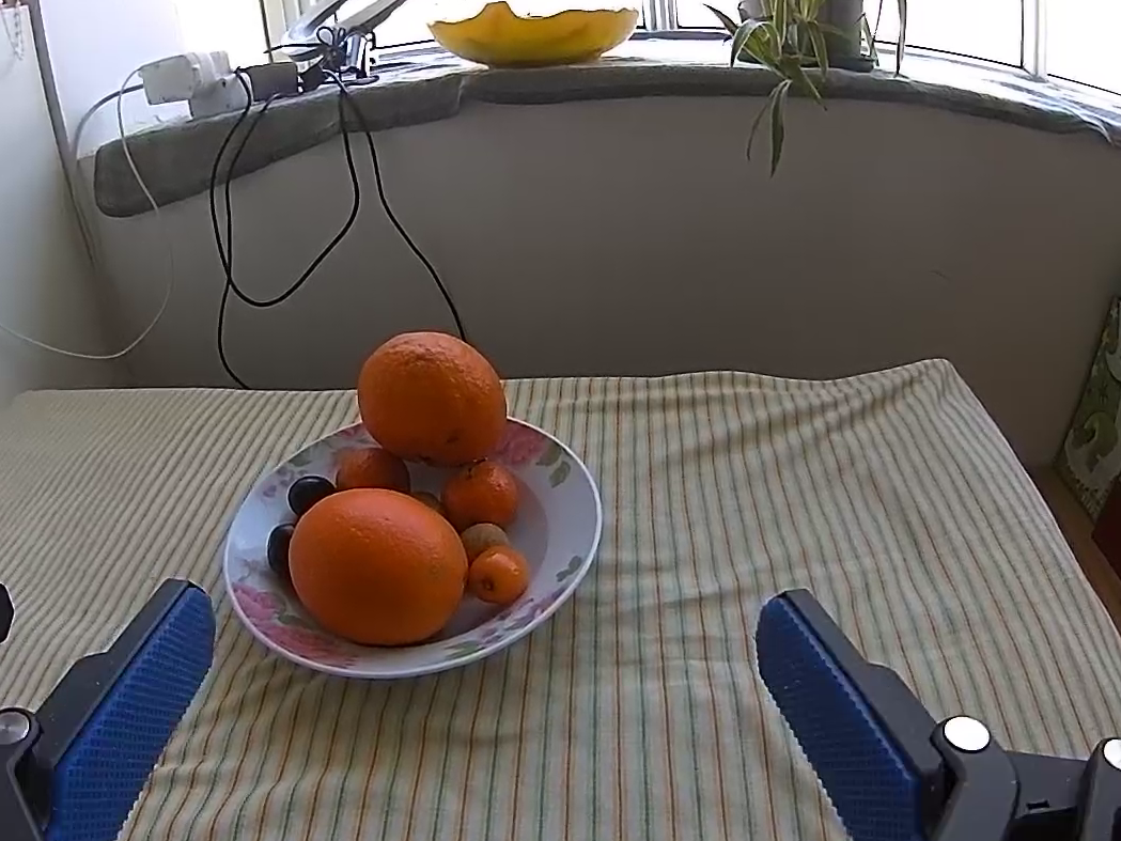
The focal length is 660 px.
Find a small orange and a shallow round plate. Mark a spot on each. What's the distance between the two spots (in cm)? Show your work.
Small orange: at (479, 493), depth ≈ 30.8 cm
Shallow round plate: at (557, 527), depth ≈ 29.9 cm
Gap across the image ≈ 3.9 cm
Depth gap = 30.8 - 29.9 = 0.9 cm
Total distance = √(gap across the image² + depth gap²) = √(3.9² + 0.9²) = 4.0 cm
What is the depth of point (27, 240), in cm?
56.2
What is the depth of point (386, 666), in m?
0.233
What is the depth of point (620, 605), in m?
0.279
